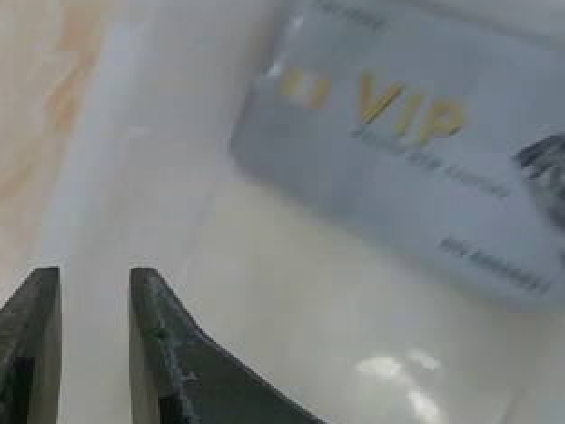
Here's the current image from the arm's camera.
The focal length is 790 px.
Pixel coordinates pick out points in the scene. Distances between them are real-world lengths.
line length the point at (407, 270) to the point at (535, 15): 8.8 centimeters
depth order the point at (407, 270) vs the point at (68, 226) - farther: The point at (407, 270)
deeper object, the point at (79, 137) vs the point at (471, 221): The point at (471, 221)
viewer distance to the point at (535, 15): 15.9 centimeters
